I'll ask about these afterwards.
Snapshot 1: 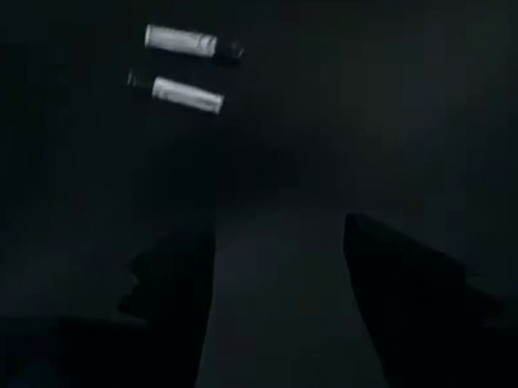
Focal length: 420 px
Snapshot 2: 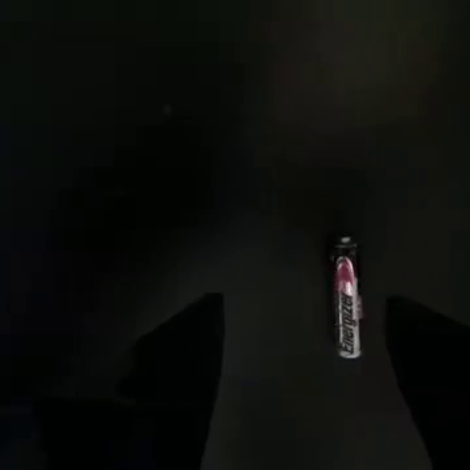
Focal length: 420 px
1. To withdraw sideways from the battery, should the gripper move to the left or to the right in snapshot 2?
Left
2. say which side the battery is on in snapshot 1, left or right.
Left
